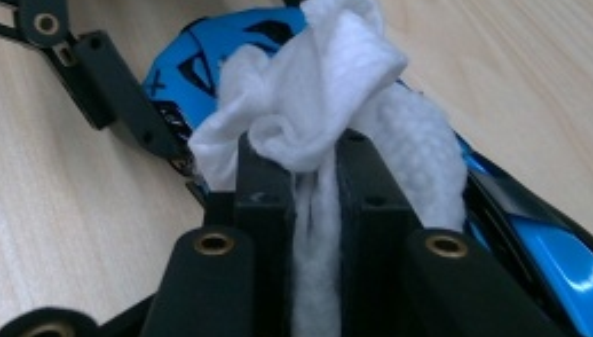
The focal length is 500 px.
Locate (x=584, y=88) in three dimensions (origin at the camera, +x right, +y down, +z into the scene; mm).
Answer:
(106, -30, 191)

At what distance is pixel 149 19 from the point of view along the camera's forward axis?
0.566 ft

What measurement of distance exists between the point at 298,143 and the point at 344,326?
0.030 m

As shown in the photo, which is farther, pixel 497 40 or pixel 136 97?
pixel 497 40

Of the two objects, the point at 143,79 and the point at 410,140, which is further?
the point at 143,79

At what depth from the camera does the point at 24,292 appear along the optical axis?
0.125 meters

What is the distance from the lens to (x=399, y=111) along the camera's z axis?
97 mm

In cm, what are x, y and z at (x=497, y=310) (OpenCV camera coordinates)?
(2.2, 1.6, 5.9)

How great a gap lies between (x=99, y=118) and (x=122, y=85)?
1.2 centimetres

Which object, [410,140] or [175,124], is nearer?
[410,140]

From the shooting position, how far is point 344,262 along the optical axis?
0.261 ft

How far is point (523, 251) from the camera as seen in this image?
12.3cm

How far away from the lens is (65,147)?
0.473ft

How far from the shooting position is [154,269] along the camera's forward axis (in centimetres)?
13.4

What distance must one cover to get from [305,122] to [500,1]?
0.160 m

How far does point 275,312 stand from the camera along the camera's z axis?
7.8 centimetres

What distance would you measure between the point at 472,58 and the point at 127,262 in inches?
5.57

